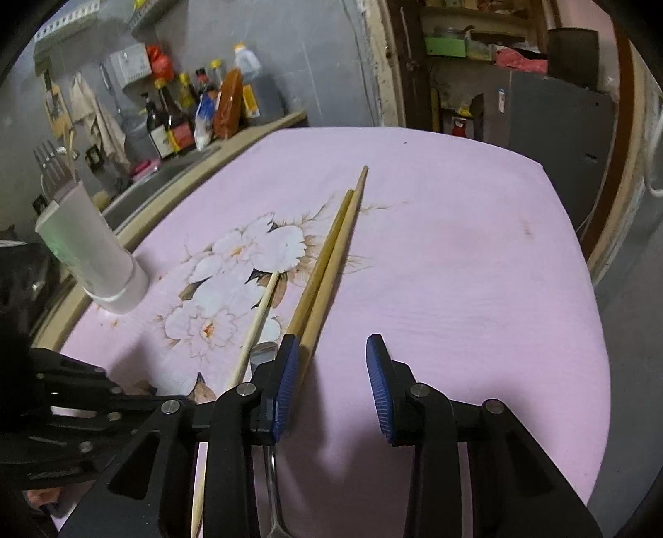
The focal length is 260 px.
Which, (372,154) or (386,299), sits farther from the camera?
(372,154)

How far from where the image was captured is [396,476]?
82mm

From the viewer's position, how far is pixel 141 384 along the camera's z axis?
0.13 meters

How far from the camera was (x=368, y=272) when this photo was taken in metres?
0.16

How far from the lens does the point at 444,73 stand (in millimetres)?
1143

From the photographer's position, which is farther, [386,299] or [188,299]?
[188,299]

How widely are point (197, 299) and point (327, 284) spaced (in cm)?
10.2

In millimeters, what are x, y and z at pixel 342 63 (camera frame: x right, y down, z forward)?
(34, -505, 447)

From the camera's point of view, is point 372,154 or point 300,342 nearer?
point 300,342

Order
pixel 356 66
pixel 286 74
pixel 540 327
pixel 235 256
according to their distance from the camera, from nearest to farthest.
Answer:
1. pixel 540 327
2. pixel 235 256
3. pixel 356 66
4. pixel 286 74

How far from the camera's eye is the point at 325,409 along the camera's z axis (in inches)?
4.35

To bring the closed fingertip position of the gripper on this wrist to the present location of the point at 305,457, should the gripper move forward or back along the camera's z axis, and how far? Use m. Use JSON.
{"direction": "back", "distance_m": 0.035}

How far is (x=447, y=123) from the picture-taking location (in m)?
1.26

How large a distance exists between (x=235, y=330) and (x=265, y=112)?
1.968 feet

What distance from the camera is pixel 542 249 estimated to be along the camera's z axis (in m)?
0.14

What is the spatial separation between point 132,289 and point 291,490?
0.23 metres

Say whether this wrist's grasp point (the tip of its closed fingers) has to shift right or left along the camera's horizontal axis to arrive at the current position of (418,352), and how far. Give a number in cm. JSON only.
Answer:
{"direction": "right", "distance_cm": 4.5}

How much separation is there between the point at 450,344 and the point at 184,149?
2.601ft

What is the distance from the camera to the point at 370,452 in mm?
92

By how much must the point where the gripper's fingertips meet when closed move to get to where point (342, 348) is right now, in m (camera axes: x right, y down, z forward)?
(0.006, 0.002, 0.003)

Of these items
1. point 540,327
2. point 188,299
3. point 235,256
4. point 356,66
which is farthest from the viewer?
point 356,66

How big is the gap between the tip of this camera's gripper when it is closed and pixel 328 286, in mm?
40

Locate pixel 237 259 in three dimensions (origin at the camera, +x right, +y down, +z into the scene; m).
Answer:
(-0.074, -0.014, 0.197)

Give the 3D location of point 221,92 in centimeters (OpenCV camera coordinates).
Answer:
(-27.7, -47.8, 48.9)

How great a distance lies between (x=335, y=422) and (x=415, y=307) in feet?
0.25

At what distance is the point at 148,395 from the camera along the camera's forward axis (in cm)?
11.7

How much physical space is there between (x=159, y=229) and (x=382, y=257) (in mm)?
294
